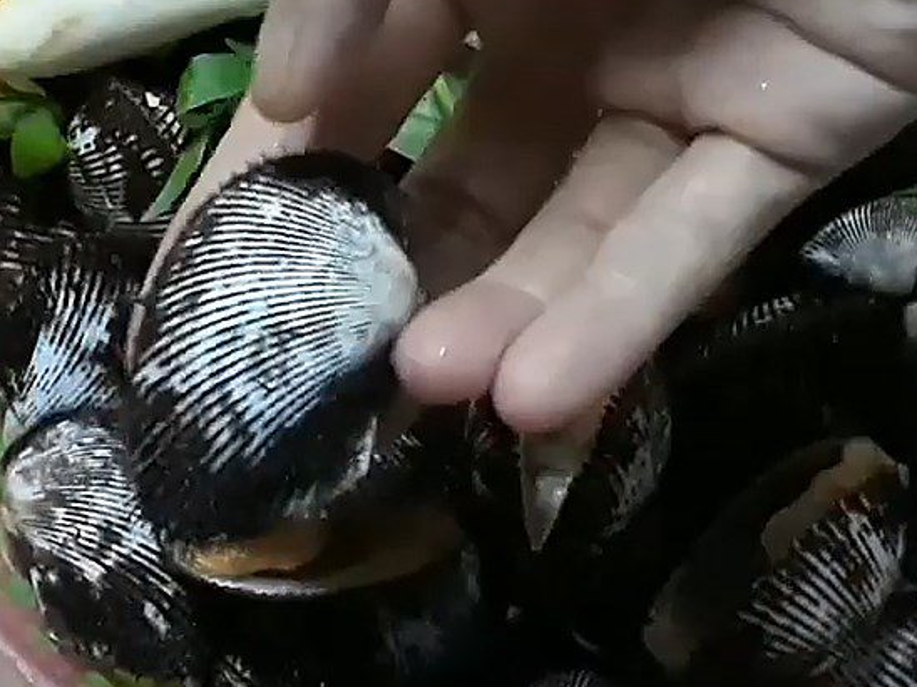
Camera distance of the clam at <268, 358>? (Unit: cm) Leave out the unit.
33.9
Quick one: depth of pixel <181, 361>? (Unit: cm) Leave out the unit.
34.2
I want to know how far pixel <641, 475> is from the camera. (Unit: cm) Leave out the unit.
38.2
